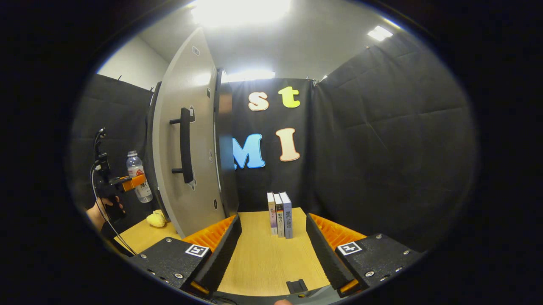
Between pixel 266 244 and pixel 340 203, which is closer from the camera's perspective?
pixel 266 244

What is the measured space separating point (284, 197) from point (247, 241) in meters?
0.320

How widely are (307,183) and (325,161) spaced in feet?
0.807

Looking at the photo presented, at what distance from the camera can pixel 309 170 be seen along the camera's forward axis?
105.6 cm

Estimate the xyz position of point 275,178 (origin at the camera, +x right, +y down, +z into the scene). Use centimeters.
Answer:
(2.7, 19.8, 103.8)

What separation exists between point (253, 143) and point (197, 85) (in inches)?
30.15

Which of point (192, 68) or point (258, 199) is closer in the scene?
point (192, 68)

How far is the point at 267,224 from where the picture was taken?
699 mm

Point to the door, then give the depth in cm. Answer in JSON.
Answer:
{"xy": [191, 84], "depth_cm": 25.5}

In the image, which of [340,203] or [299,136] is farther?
[299,136]

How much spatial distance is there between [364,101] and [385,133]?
0.273 m

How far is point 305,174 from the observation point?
104.9 centimetres

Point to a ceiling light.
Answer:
[239, 10]

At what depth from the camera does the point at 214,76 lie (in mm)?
448

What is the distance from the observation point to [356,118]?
27.90 inches

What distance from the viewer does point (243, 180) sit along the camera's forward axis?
1027 mm

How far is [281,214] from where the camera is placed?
54.5cm

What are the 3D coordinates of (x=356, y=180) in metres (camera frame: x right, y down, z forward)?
(0.515, 0.171, 0.701)

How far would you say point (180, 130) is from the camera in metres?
0.193
